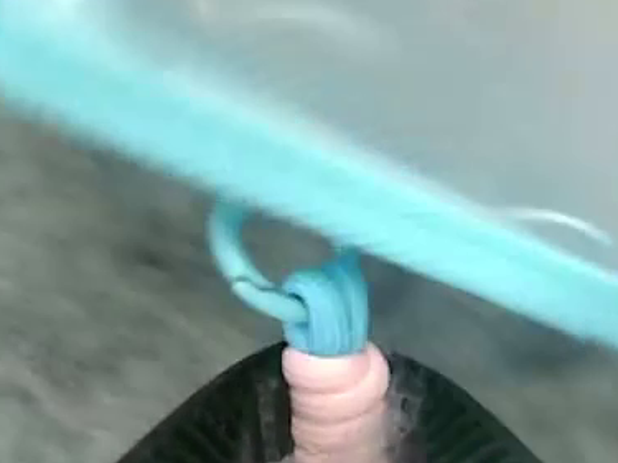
The range from the camera to the spot at pixel (472, 53) is 110 mm.
The spot at pixel (407, 366) lies at a distance from the spot at pixel (472, 53) of about 53 mm.
The camera is separated from the spot at pixel (407, 366) by 126 mm.
Relative to the camera, the spot at pixel (70, 246) sits at a depth of 127 mm.
As far as I can tell, the spot at pixel (361, 402) is 118 mm from the camera.
